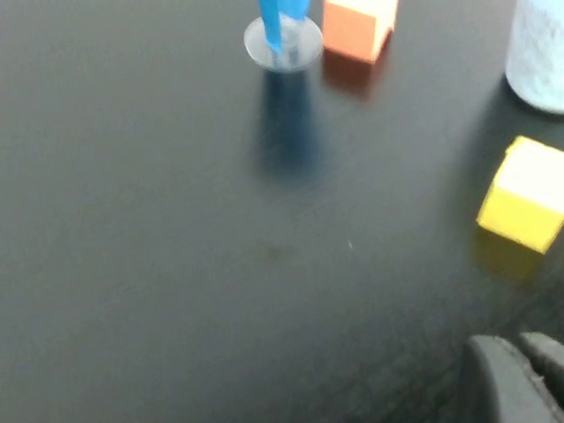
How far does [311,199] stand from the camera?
0.347 meters

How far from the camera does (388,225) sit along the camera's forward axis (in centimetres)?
33.5

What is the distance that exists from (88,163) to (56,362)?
0.399 ft

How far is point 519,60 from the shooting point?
369mm

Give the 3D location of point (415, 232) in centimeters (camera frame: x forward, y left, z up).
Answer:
(33.2, -6.9, -1.1)

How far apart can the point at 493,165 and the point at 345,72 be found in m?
0.110

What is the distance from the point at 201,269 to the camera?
0.322m

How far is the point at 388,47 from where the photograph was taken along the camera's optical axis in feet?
1.372

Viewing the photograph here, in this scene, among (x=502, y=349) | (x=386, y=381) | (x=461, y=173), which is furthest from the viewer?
(x=461, y=173)

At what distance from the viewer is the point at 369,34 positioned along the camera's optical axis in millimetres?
396

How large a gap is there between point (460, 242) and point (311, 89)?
0.135 meters

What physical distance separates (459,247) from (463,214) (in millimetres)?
22

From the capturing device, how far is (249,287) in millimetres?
315

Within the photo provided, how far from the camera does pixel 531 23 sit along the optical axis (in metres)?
0.342

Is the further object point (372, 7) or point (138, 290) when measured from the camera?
point (372, 7)

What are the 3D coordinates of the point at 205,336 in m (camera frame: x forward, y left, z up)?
(0.300, 0.036, -0.059)

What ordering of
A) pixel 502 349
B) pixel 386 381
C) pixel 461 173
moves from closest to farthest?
1. pixel 502 349
2. pixel 386 381
3. pixel 461 173

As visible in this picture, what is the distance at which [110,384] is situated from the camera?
11.34 inches

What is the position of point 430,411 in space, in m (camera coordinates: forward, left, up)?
(0.276, -0.063, -0.086)

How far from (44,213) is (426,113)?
8.84 inches

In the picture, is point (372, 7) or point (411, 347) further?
point (372, 7)

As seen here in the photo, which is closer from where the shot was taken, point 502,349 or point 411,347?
point 502,349

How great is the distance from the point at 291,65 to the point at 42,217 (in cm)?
17.8
